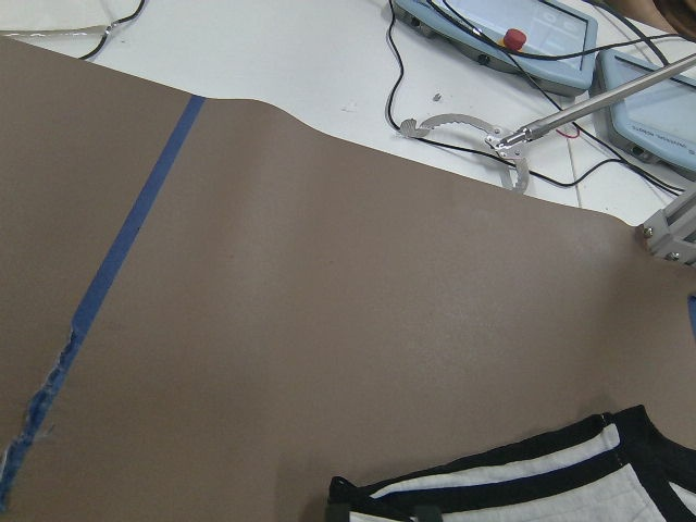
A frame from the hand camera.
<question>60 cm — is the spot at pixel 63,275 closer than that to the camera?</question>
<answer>yes</answer>
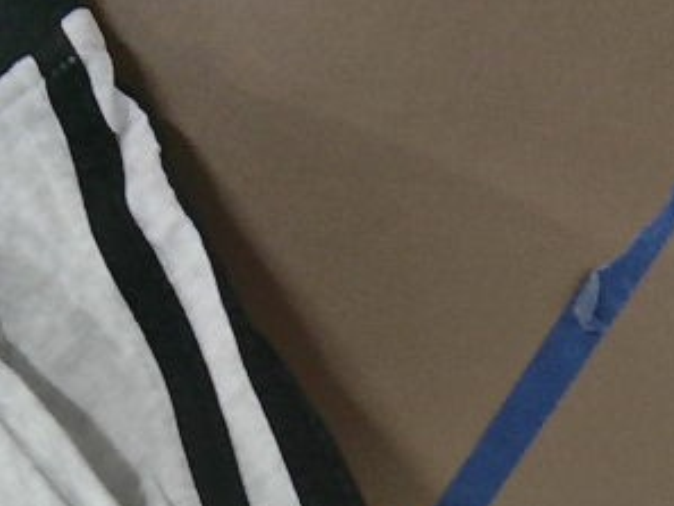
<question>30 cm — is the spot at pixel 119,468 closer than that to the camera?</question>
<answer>yes</answer>
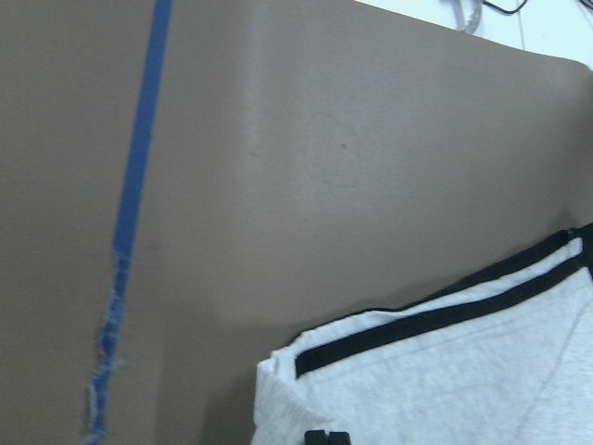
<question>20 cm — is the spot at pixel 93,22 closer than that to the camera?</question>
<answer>no</answer>
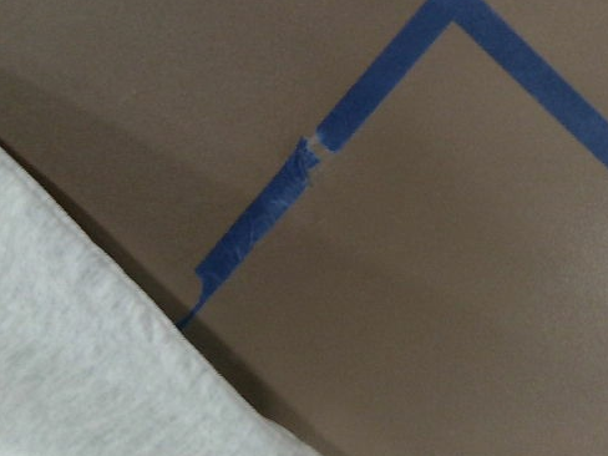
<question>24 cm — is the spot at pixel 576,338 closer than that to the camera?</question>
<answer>yes</answer>
